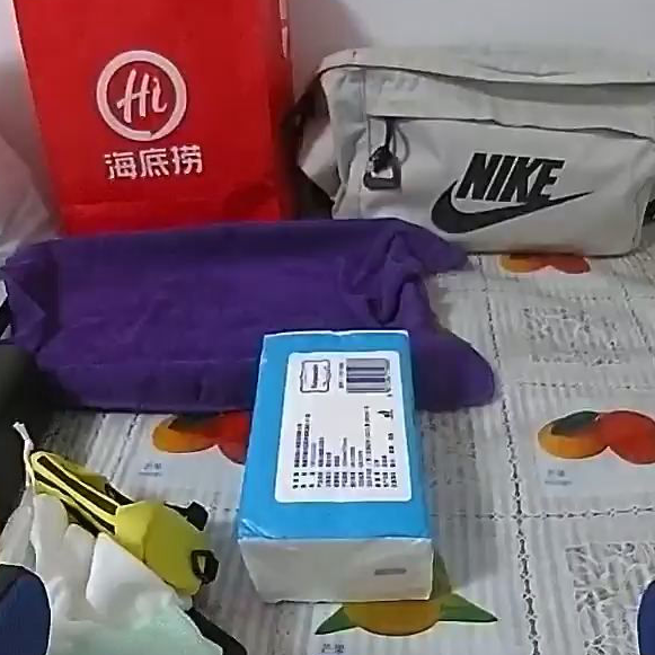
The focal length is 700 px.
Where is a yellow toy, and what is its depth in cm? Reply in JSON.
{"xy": [164, 534], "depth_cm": 29.8}
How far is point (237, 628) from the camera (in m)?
0.329
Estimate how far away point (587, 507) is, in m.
0.378
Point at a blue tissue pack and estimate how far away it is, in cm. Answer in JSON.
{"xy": [333, 514], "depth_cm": 31.3}
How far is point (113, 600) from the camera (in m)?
0.262
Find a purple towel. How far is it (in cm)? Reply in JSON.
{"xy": [133, 321], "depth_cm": 54.7}
